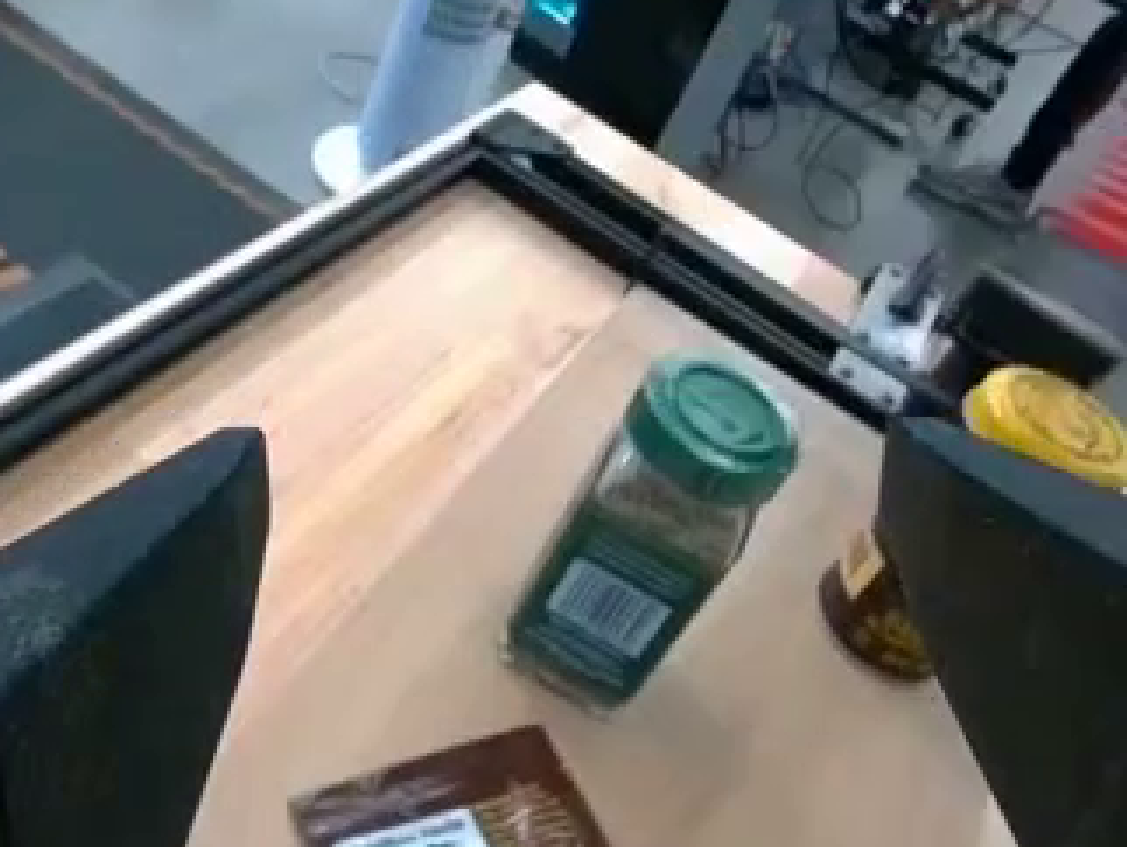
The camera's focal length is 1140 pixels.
* **range to the yellow-lidded jar @ (1009, 400) (millimetres):** 345
* **measured depth of the brown packet (millimetres):** 294
* **point-to-point distance the yellow-lidded jar @ (1009, 400)–the brown packet @ (467, 820) (millimetres):** 202
* **the green-lidded jar @ (701, 453) real width (millimetres):** 42
